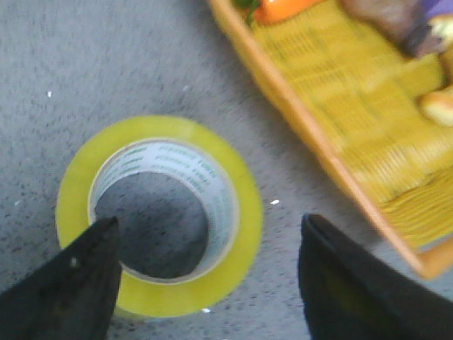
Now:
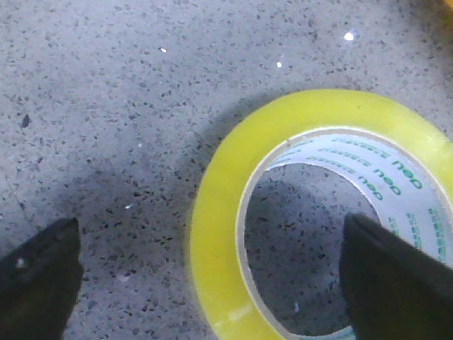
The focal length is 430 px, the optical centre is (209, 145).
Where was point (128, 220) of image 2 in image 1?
[16, 213]
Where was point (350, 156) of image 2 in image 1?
[176, 161]
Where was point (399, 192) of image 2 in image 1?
[207, 183]
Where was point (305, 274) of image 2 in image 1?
[150, 246]
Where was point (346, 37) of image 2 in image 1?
[184, 88]
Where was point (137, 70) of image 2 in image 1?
[28, 108]
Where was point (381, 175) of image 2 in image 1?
[197, 173]
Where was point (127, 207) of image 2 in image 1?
[15, 203]
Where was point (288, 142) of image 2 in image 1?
[126, 147]
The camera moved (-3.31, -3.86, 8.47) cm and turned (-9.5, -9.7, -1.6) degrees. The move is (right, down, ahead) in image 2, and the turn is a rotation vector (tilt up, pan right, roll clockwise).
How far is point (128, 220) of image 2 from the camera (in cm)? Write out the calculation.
Same point in image 1: (16, 213)
Lens distortion: small
With the camera's turn undone = (16, 213) rotated by (9.5, 9.7, 1.6) degrees = (99, 135)
Parallax in y = 135 - 220 = -85 px
Pixels from centre = 135 - 145 = -10 px
Depth = (focal length * move down - pixels from centre * move ahead) / parallax = (430 * (-3.86) - (-10) * 8.47) / (-85) = (-1659.8 - (-84.7)) / (-85) = -1575.1 / (-85) = 18.5 cm
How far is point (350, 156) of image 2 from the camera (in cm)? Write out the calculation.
Same point in image 1: (176, 161)
Lens distortion: small
With the camera's turn undone = (176, 161) rotated by (9.5, 9.7, 1.6) degrees = (250, 89)
Parallax in x = 250 - 350 = -100 px
Pixels from centre = 250 - 209 = 41 px
Depth = (focal length * move right - pixels from centre * move ahead) / parallax = (430 * (-3.31) - 41 * 8.47) / (-100) = (-1423.3 - 347.27) / (-100) = -1770.57 / (-100) = 17.7 cm
